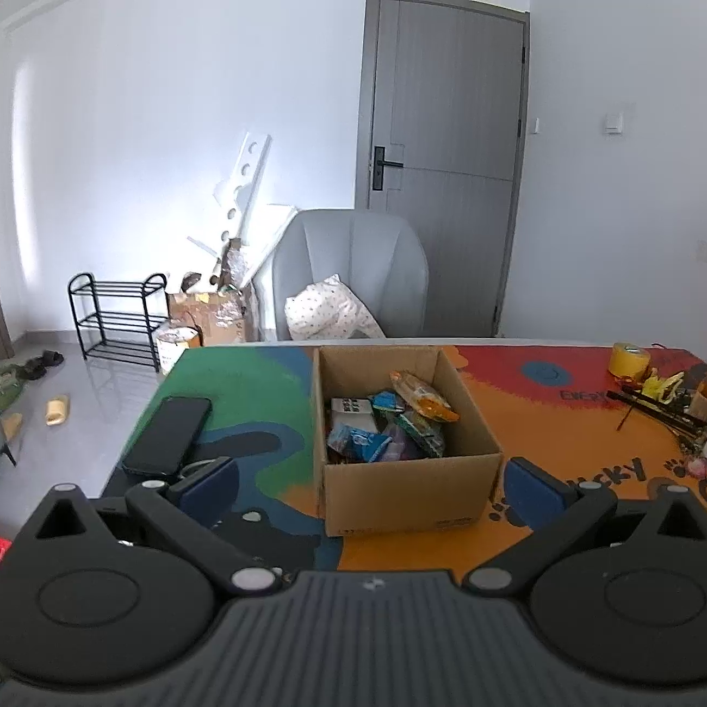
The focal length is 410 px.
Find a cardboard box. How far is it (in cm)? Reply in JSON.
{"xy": [423, 494], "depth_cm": 33.9}
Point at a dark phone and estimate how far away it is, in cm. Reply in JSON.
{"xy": [160, 447], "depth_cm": 43.5}
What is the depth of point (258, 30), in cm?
147.8
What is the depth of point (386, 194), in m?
1.987
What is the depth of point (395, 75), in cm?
167.8
